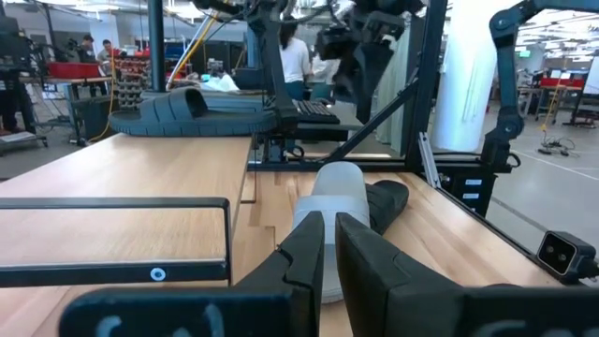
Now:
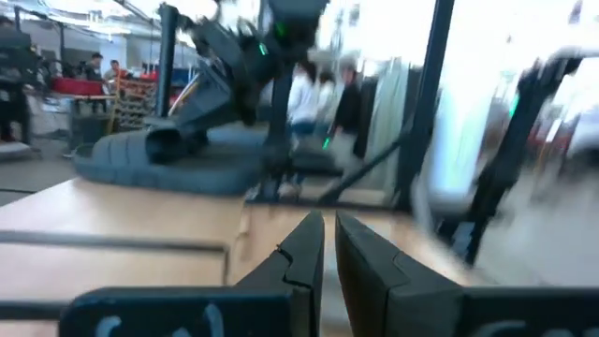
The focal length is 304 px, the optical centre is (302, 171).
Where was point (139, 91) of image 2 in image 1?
[136, 70]
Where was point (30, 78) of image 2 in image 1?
[24, 65]
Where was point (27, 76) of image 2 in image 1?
[20, 63]
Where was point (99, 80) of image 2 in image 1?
[94, 62]
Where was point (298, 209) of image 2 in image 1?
[304, 174]
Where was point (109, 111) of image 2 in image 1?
[109, 93]
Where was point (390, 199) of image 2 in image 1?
[398, 158]
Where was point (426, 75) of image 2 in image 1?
[429, 24]
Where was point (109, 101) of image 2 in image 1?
[106, 83]
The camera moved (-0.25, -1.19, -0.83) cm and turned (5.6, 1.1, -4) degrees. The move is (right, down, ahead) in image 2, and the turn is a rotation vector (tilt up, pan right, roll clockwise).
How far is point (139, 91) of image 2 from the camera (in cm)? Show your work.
Match in image 1: (136, 70)
Lens distortion: small
Without the rotation = (136, 70) rotated by (-5.6, -1.1, 4) degrees = (140, 90)
Disparity in x = 140 − 139 = 1 px, too small to triangulate
Depth by eye ≈ 358.0 cm
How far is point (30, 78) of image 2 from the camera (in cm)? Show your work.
Match in image 1: (24, 65)
Lens distortion: small
Without the rotation = (24, 65) rotated by (-5.6, -1.1, 4) degrees = (29, 77)
Disparity in x = 29 − 30 = -1 px, too small to triangulate
Depth by eye ≈ 330.9 cm
